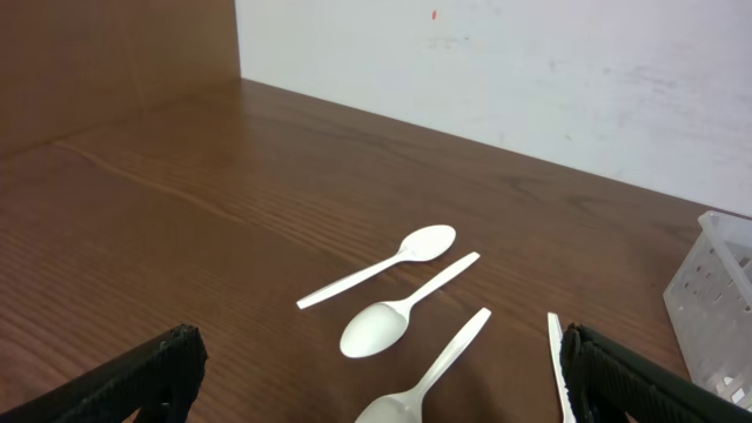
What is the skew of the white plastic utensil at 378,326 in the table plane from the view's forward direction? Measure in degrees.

44 deg

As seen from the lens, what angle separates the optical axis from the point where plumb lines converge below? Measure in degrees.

55 deg

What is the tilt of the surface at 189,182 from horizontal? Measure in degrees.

0 deg

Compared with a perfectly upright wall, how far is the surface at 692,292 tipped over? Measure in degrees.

8 deg

